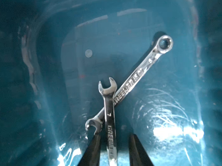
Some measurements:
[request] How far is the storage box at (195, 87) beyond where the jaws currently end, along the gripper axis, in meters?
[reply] About 0.009 m along the axis.
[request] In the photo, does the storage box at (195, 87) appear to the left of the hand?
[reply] No.
